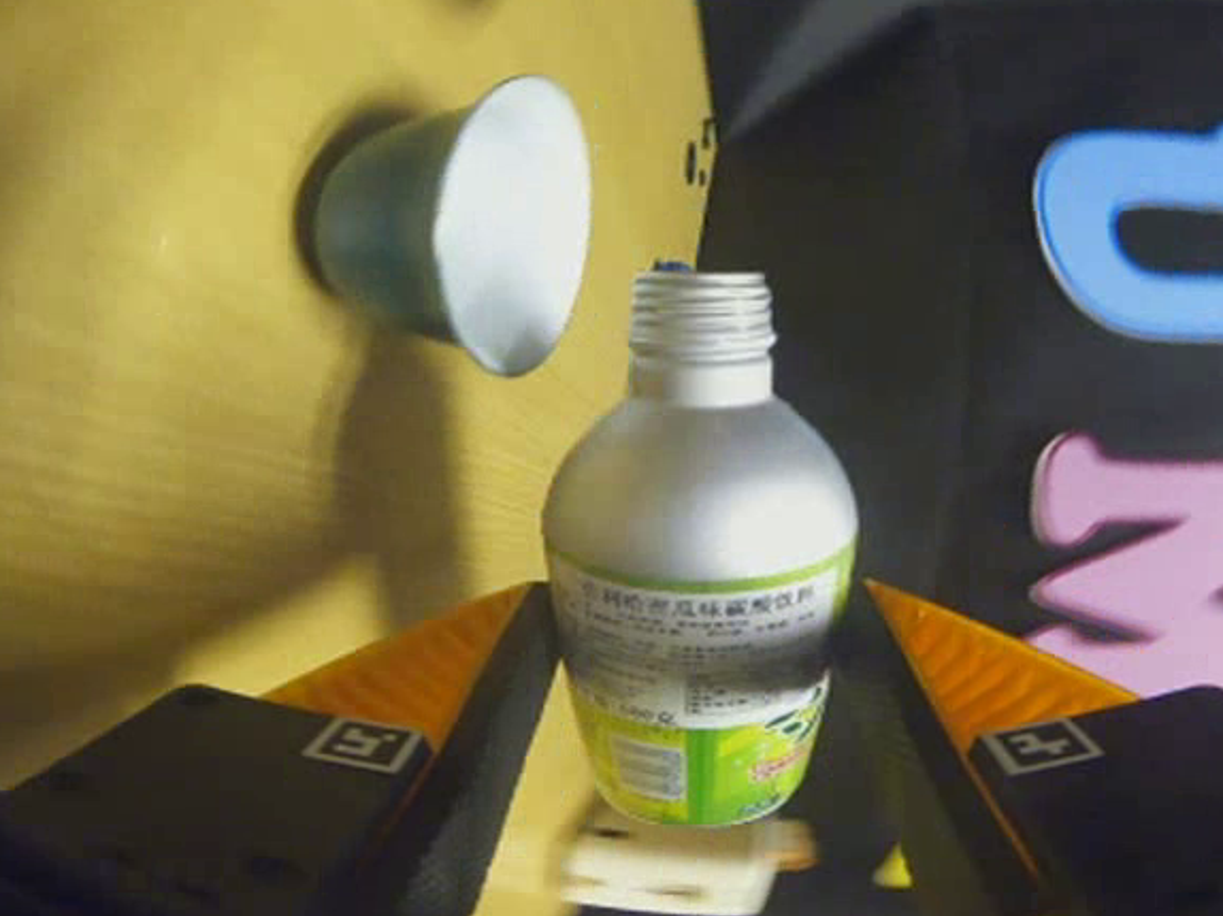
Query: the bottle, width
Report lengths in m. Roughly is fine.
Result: roughly 0.06 meters
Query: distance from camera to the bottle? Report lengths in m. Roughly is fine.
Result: roughly 0.11 meters
